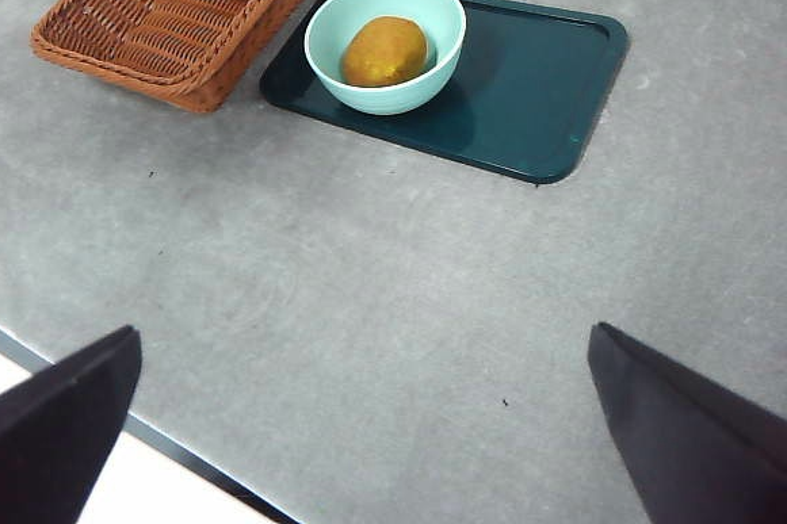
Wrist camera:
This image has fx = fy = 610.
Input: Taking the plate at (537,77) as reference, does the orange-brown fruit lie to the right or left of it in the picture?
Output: left
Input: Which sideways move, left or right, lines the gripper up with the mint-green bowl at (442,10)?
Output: right
